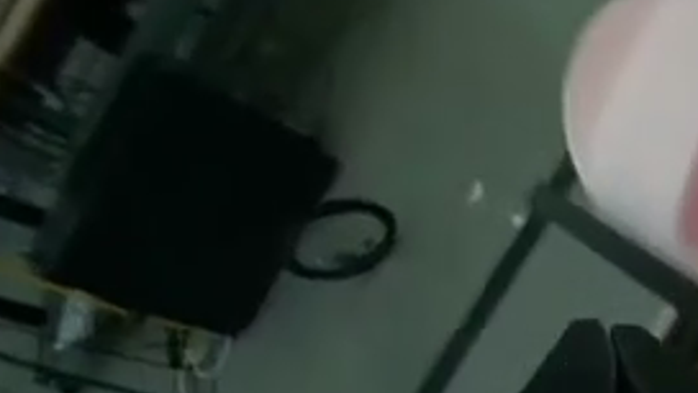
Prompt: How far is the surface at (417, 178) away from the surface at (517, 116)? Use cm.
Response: 34.0 cm

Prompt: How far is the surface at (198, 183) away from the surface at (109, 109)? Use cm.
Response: 31.9 cm

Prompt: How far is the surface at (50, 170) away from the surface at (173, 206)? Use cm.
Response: 60.6 cm

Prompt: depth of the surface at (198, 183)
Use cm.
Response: 229.0 cm

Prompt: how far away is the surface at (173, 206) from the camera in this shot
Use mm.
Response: 2274 mm

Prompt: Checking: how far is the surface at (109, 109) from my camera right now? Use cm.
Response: 237.6 cm

